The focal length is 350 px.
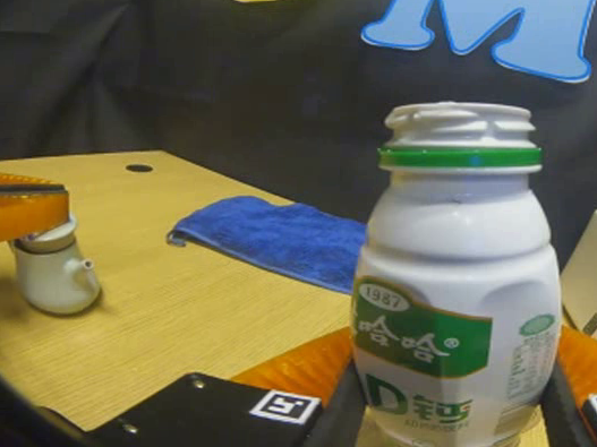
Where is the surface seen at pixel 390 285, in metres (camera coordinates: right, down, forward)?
(0.022, 0.017, 0.081)

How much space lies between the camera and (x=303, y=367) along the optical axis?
0.365 feet

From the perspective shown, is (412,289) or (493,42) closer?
(412,289)

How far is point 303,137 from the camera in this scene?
22.65 inches

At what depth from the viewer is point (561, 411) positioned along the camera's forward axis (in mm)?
62

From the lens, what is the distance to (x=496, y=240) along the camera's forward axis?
6.9cm

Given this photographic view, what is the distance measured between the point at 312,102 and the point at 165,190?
0.306 m

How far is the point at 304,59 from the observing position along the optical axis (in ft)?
1.746

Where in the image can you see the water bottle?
(455, 309)

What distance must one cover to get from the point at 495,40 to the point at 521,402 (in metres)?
0.508

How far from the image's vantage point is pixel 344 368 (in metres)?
0.108

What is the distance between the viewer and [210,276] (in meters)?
0.349

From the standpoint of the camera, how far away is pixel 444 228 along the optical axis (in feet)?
0.240

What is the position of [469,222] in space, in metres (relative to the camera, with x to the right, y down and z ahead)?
(0.039, 0.000, 0.071)

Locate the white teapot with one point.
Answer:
[56,273]

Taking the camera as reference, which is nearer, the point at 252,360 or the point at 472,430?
the point at 472,430

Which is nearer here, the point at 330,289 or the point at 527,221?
the point at 527,221

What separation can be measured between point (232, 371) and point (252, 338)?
0.048m

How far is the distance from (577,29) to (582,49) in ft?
0.125
